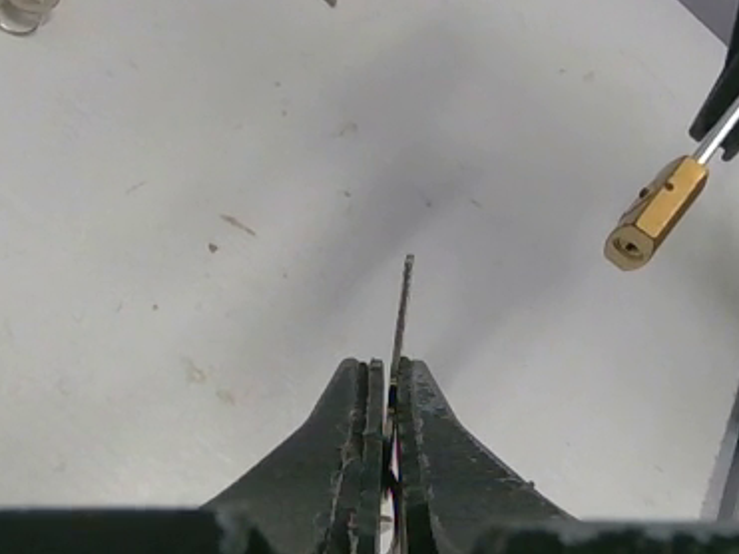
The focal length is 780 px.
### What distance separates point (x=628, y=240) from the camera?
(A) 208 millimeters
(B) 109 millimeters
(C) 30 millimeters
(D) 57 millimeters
(A) 208 millimeters

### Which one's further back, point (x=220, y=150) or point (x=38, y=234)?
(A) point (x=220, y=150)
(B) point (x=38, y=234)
(A) point (x=220, y=150)

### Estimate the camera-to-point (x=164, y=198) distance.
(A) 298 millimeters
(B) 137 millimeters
(A) 298 millimeters

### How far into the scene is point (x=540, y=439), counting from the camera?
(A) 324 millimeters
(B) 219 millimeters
(A) 324 millimeters

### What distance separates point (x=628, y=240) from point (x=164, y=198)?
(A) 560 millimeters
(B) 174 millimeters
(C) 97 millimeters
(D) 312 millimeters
(B) 174 millimeters

